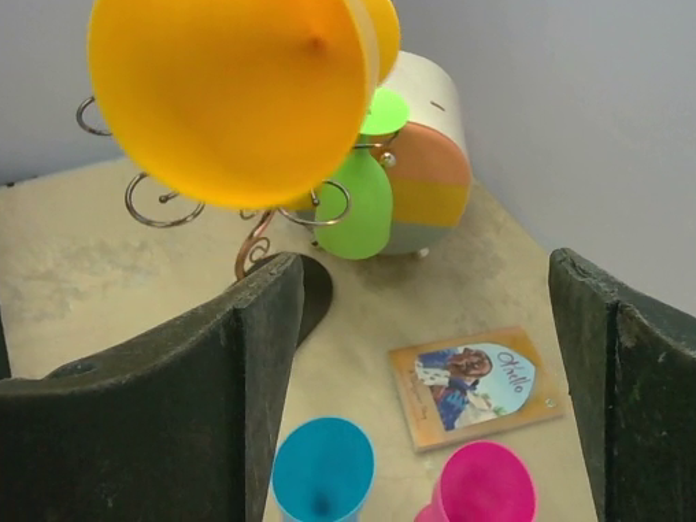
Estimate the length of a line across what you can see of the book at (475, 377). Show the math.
True size ≈ 12.7 cm
Opposite edges: (465, 337), (491, 434)
Size in pixels = √((491 - 465)² + (434 - 337)²) = 100 px
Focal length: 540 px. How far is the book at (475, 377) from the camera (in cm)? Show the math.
Depth = focal length × true size / size in pixels = 540 × 12.7 / 100 = 68.6 cm
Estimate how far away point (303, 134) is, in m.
0.162
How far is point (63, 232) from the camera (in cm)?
72.8
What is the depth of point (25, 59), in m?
0.706
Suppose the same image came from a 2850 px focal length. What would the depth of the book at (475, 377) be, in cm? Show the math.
Depth = focal length × true size / size in pixels = 2850 × 12.7 / 100 = 361.9 cm
